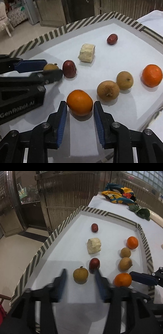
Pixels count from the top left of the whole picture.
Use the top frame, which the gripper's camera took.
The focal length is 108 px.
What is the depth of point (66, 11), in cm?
159.2
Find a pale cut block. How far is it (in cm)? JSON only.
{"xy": [86, 53], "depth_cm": 16.2}
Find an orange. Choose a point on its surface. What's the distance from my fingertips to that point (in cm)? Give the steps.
Where the fingertips would meet: at (79, 107), depth ≈ 12.9 cm
Orange: at (79, 102), depth ≈ 10.7 cm
Forward = object depth − fingertip depth = 10.7 − 12.9 = -2.2 cm
Right of the fingertips ≈ 0.0 cm
Down from the fingertips ≈ -1.1 cm
Distance = √(forward² + right² + down²) = √((-2.2)² + 0.0² + (-1.1)²) = 2.5 cm
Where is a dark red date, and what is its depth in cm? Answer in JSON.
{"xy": [69, 69], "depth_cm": 15.0}
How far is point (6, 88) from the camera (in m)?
0.074
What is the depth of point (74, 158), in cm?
9.8
